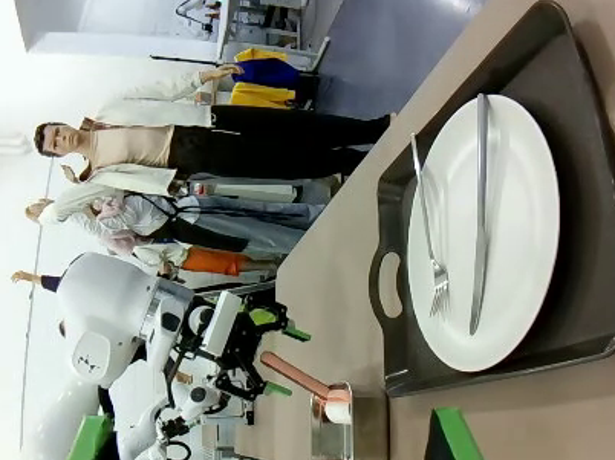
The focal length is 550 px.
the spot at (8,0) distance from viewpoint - 3.48 meters
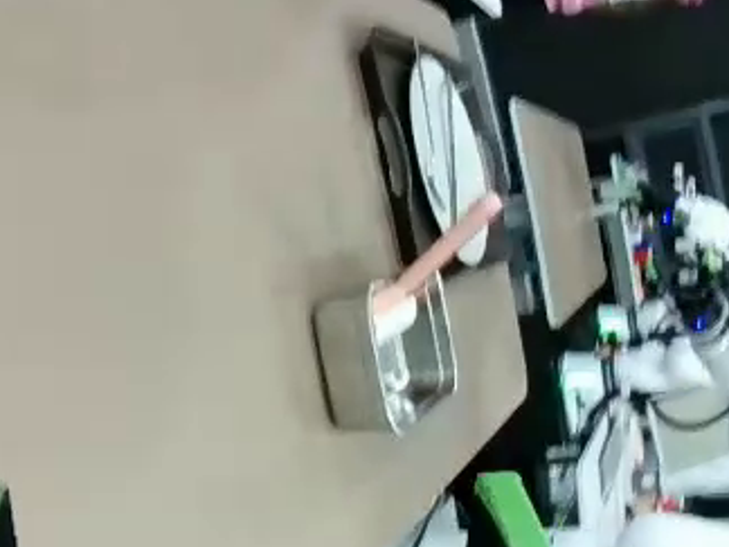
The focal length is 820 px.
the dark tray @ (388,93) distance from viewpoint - 0.89 meters
